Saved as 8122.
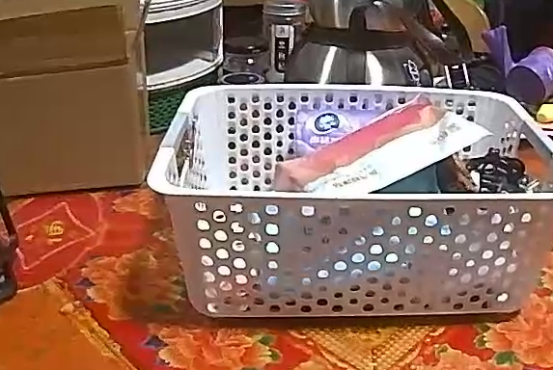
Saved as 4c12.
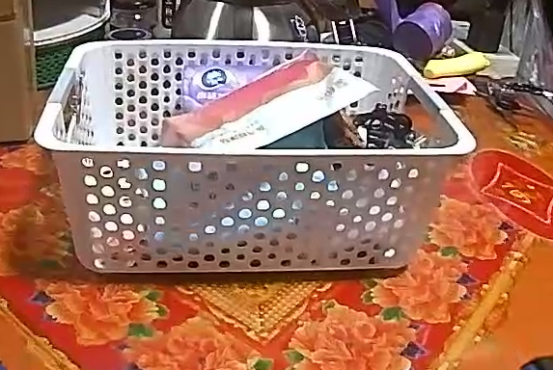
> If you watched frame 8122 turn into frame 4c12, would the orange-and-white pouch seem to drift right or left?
Left
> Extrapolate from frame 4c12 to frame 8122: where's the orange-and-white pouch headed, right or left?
Right
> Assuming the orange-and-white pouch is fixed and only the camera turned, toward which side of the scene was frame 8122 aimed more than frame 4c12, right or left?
Left
